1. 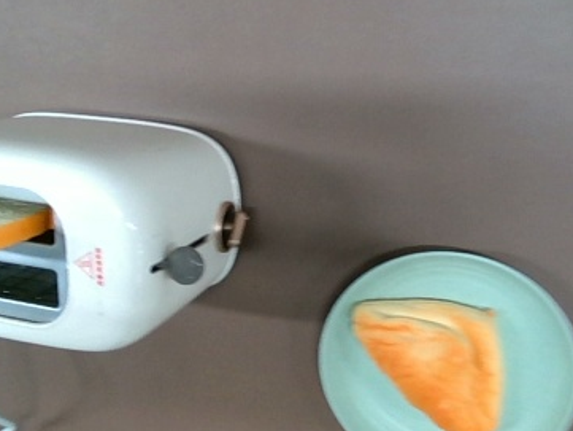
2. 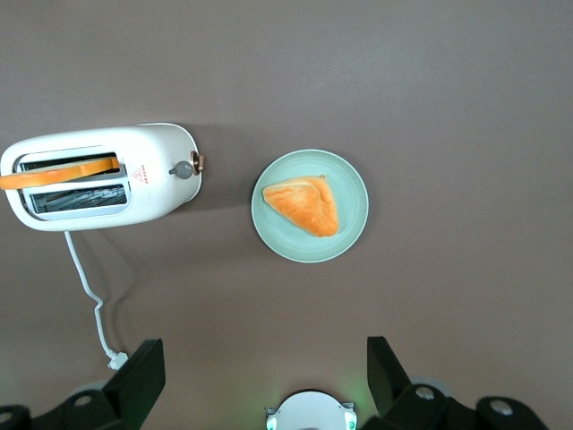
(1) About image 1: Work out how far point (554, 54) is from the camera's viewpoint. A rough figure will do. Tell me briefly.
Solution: Roughly 41cm.
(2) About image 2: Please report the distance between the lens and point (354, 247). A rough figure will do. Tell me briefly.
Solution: I'd estimate 63cm.
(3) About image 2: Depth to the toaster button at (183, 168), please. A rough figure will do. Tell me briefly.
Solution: The camera is 46cm from the toaster button at (183, 168).
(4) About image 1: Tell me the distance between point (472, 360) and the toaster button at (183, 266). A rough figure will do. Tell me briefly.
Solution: Close to 22cm.
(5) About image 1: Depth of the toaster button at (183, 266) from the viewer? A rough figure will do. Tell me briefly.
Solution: Roughly 38cm from the viewpoint.
